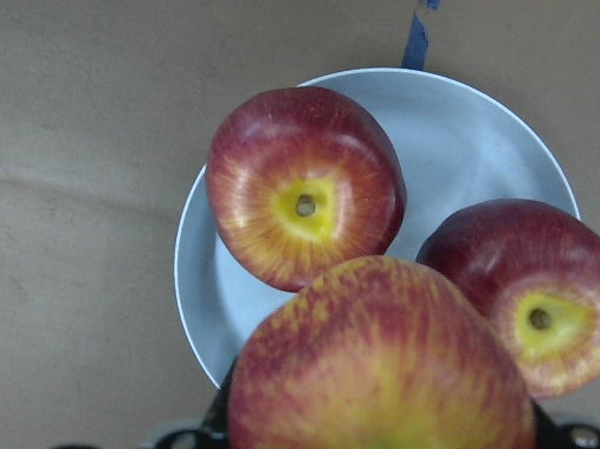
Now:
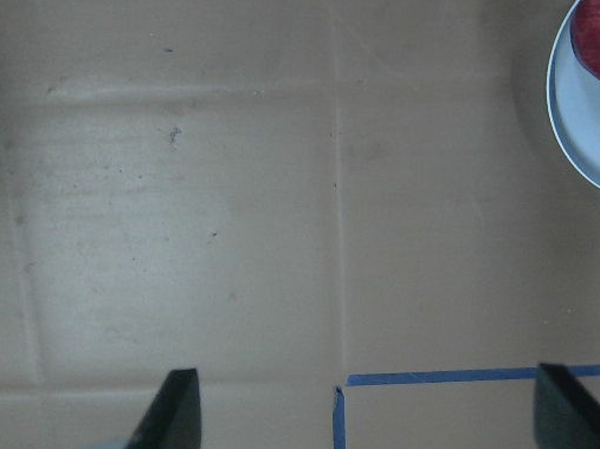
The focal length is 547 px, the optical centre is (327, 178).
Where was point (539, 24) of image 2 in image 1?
[211, 135]
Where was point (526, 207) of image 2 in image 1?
[149, 392]
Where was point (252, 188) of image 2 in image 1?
out of view
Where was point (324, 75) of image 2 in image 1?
out of view
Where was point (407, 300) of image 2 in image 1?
out of view
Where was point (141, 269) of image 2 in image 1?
out of view
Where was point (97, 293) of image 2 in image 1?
out of view
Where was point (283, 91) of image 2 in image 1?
out of view
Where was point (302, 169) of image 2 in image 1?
out of view
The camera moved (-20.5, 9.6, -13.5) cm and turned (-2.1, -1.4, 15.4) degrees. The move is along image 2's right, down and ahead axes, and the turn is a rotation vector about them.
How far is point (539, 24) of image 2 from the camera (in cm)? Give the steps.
Match in image 1: (211, 135)
Lens distortion: small
With the camera's turn undone = (211, 135) rotated by (2.1, 1.4, -15.4) degrees = (215, 146)
Shift in x = 215 - 539 = -324 px
Pixels from centre = 215 - 327 = -112 px
Depth = (focal length * move right - pixels from centre * move ahead) / shift = (547 * (-20.5) - (-112) * (-13.5)) / (-324) = (-11213.5 - 1512) / (-324) = -12725.5 / (-324) = 39.3 cm
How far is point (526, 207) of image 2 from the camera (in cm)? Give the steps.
Match in image 1: (149, 392)
Lens distortion: small
With the camera's turn undone = (149, 392) rotated by (2.1, 1.4, -15.4) degrees = (225, 405)
Shift in x = 225 - 526 = -301 px
Pixels from centre = 225 - 327 = -102 px
Depth = (focal length * move right - pixels from centre * move ahead) / shift = (547 * (-20.5) - (-102) * (-13.5)) / (-301) = (-11213.5 - 1377) / (-301) = -12590.5 / (-301) = 41.8 cm
